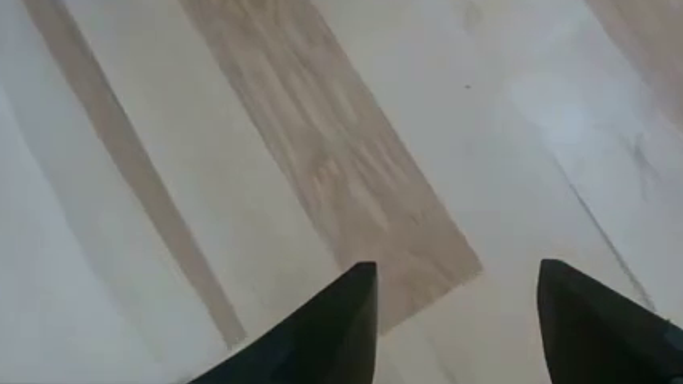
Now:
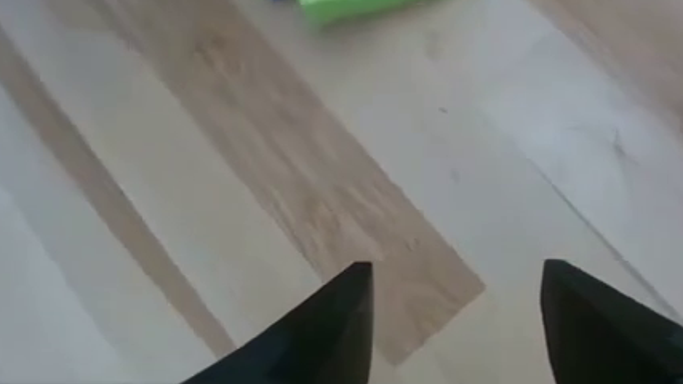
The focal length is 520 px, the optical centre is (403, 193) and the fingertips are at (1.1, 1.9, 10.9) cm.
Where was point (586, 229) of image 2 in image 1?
[594, 230]
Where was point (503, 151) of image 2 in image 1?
[522, 137]
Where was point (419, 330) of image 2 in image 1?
[410, 303]
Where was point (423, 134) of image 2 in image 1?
[445, 107]
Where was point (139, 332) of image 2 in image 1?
[134, 276]
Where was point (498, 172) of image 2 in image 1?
[514, 158]
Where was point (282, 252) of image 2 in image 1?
[284, 203]
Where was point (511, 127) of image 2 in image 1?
[533, 114]
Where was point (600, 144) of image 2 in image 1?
[621, 148]
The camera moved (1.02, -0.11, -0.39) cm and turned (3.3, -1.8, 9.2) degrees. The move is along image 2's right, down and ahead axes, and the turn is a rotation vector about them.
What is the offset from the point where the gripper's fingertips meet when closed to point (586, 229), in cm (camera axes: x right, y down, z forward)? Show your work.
Match in image 1: (594, 230)
Lens distortion: small
Corrected for the turn = (594, 230) rotated by (-3.3, 1.8, -9.2) degrees = (619, 228)
Disparity in x = 619 - 586 = 33 px
Pixels from centre = 619 - 403 = 216 px
Depth = (focal length · move right - pixels from centre · move ahead) / disparity = (520 · 1.02 - 216 · (-0.39)) / 33 = (530.4 - (-84.24)) / 33 = 614.64 / 33 = 18.6 cm
Right of the camera = (x - centre x) · depth / focal length = (586 - 403) · 18.6 / 520 = 6.5 cm
Down from the camera = (y - centre y) · depth / focal length = (229 - 193) · 18.6 / 520 = 1.3 cm
Offset = (right, down, depth) - fingertips = (6.5, 1.3, 18.6) - (1.1, 1.9, 10.9) = (5.4, -0.6, 7.7) cm
Between the fingers? no
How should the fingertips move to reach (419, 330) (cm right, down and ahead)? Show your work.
Match in image 1: (410, 303)
Lens distortion: small
Corrected for the turn = (410, 303) rotated by (-3.3, 1.8, -9.2) degrees = (447, 331)
Disparity in x = 447 - 419 = 28 px
Pixels from centre = 447 - 403 = 44 px
Depth = (focal length · move right - pixels from centre · move ahead) / disparity = (520 · 1.02 - 44 · (-0.39)) / 28 = (530.4 - (-17.16)) / 28 = 547.56 / 28 = 19.6 cm
Right of the camera = (x - centre x) · depth / focal length = (419 - 403) · 19.6 / 520 = 0.6 cm
Down from the camera = (y - centre y) · depth / focal length = (330 - 193) · 19.6 / 520 = 5.2 cm
Offset = (right, down, depth) - fingertips = (0.6, 5.2, 19.6) - (1.1, 1.9, 10.9) = (-0.5, 3.3, 8.7) cm
Between the fingers? no
